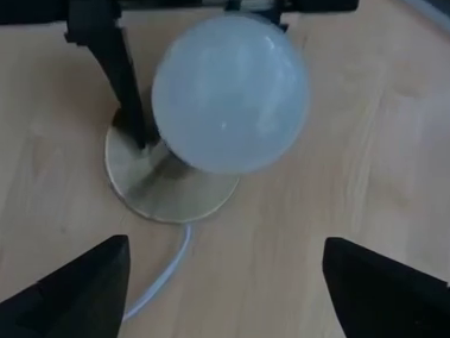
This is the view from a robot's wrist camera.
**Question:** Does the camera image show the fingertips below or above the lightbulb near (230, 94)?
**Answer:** below

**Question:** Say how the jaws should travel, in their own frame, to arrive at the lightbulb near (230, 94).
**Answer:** 0.6 centimetres to the right, 3.5 centimetres up and 6.0 centimetres forward

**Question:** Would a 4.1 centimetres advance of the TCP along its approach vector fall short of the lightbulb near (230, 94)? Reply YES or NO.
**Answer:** YES

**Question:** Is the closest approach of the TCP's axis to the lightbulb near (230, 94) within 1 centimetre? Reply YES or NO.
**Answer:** NO

